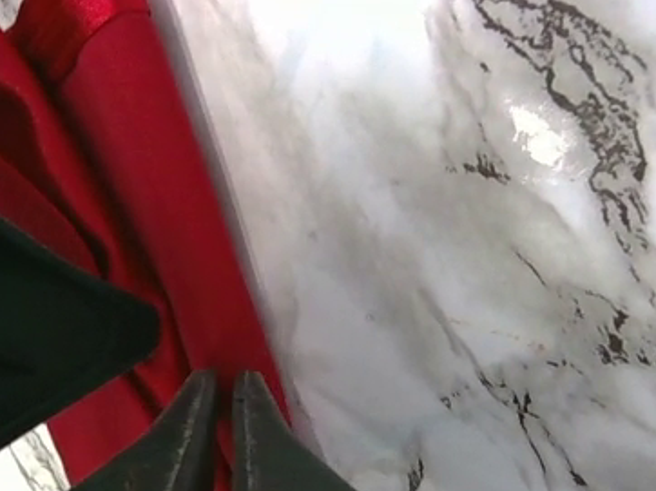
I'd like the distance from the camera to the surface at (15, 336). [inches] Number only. 5.2
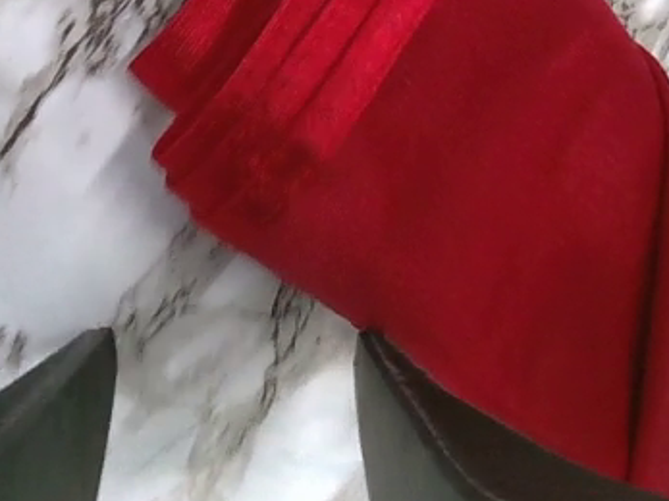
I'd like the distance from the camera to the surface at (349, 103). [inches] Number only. 4.6
